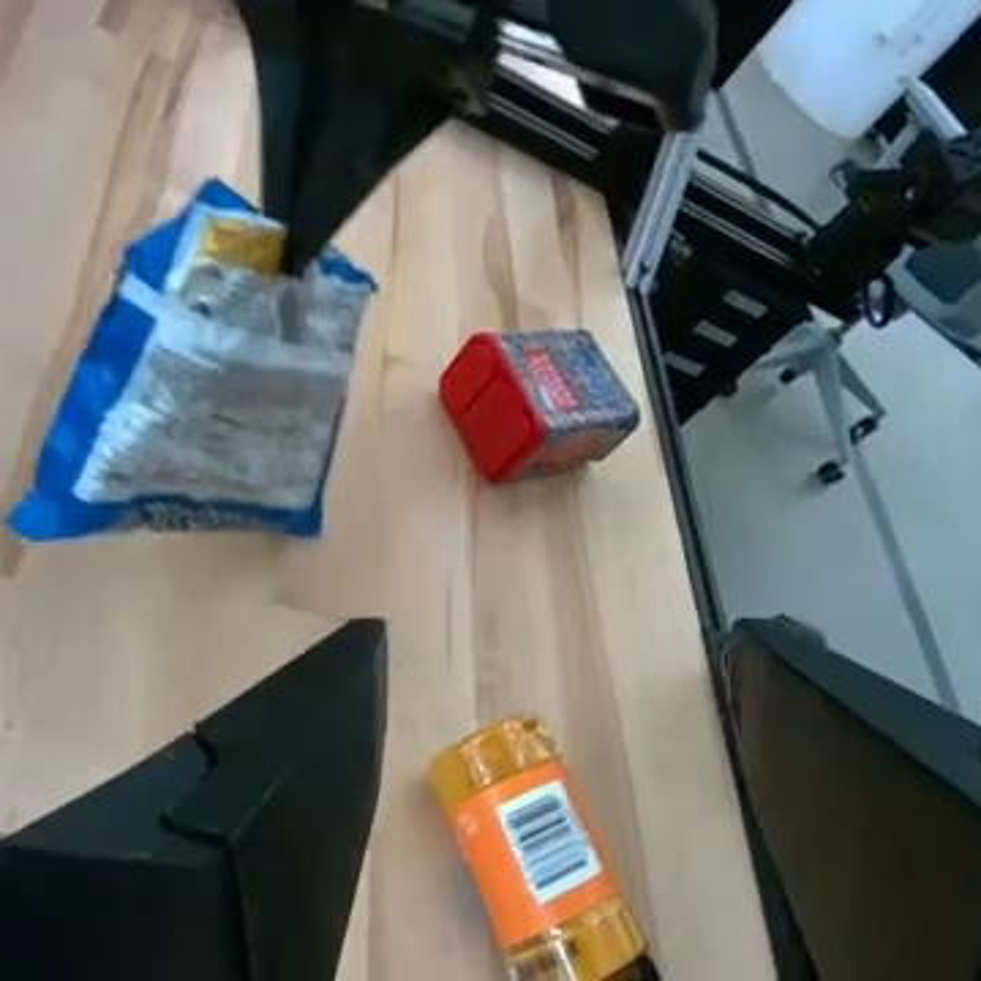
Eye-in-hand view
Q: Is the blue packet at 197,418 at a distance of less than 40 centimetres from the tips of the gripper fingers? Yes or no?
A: Yes
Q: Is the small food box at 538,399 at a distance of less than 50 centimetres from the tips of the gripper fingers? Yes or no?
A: Yes
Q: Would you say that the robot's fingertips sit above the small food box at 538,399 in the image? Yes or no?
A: No
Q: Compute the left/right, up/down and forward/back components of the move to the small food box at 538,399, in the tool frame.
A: Right: 1.3 centimetres, then down: 4.4 centimetres, then forward: 31.5 centimetres
